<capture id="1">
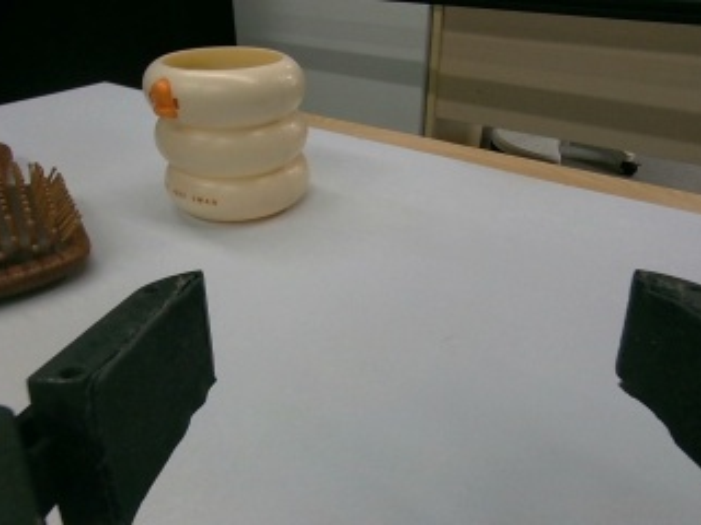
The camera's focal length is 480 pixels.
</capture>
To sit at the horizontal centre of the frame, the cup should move right.
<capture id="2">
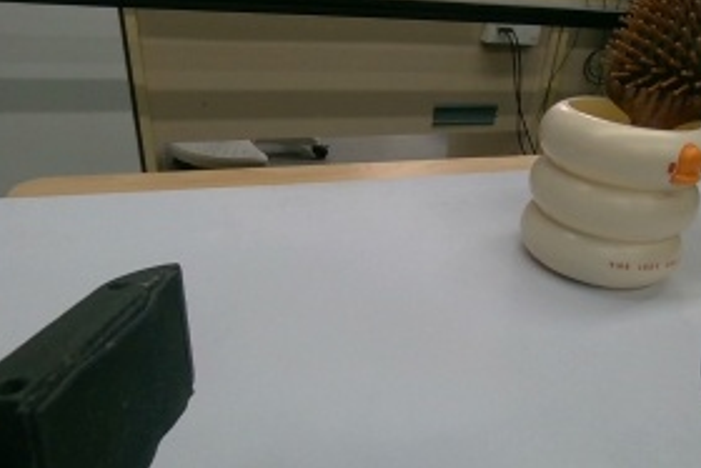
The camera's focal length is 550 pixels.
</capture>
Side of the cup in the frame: right.
